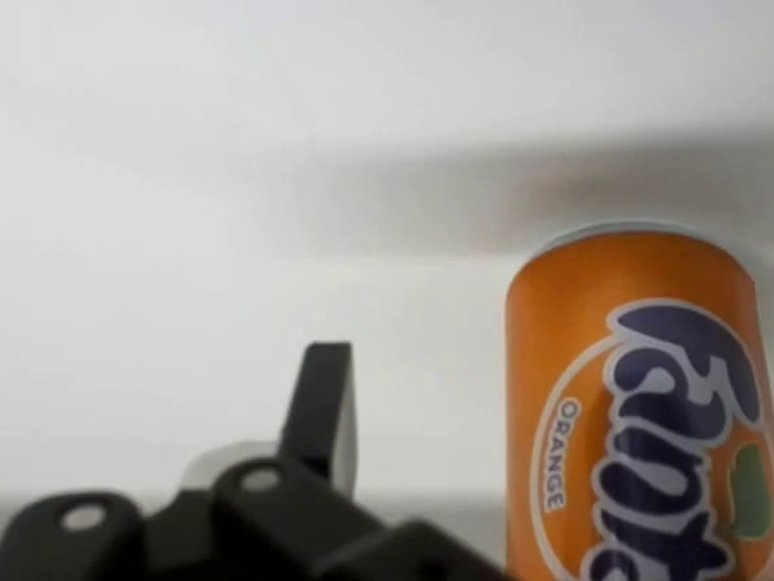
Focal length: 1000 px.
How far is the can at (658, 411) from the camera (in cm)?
20.1
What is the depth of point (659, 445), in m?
0.185
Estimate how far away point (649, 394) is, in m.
0.191
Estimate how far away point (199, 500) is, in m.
0.117
